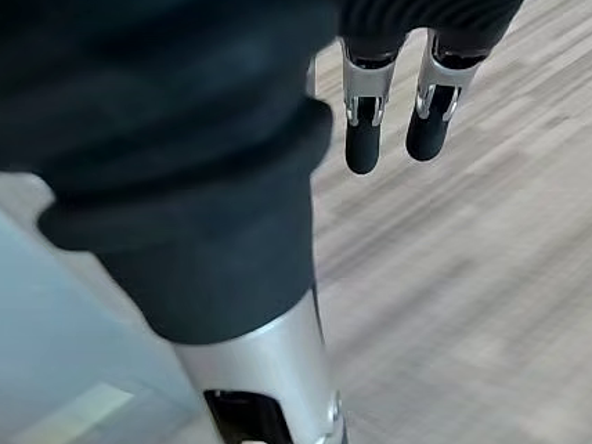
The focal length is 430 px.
* **front-most of the point at (538, 292), the point at (280, 64):** the point at (280, 64)
* **far object the point at (493, 439) vs the point at (530, 180):** the point at (530, 180)
* **the point at (534, 430) depth:** 512 mm
* **Euclidean the point at (493, 439)–the point at (538, 292):** 234 mm
* **farthest of the point at (498, 421) and the point at (487, 248):** the point at (487, 248)
* **distance between the point at (530, 180) and the point at (280, 64):** 832 mm
* **the point at (487, 248) to the point at (498, 421) straight line:** 272 mm
